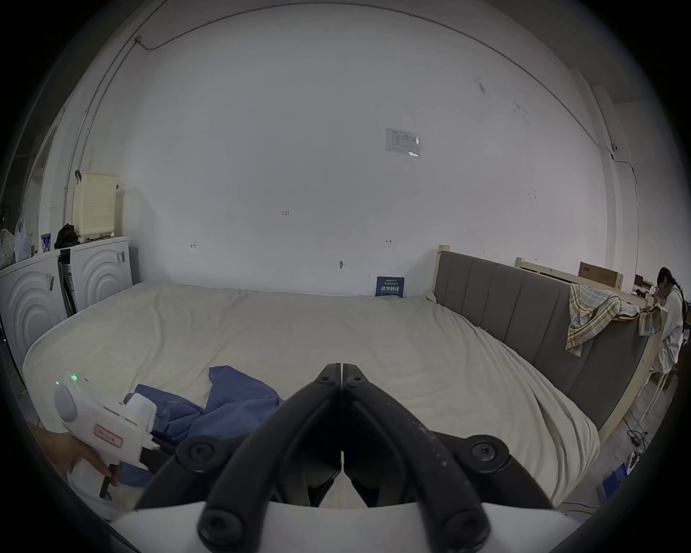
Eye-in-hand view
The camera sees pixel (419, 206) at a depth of 45.2 in.
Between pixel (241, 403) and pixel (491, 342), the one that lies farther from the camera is pixel (491, 342).
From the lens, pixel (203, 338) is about 21.9 in away.
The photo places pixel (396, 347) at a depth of 24.6 in.
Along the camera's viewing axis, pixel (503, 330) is 22.3 in out.
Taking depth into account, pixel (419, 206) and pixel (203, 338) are 50.0 in apart.
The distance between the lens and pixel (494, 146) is 42.2 in.
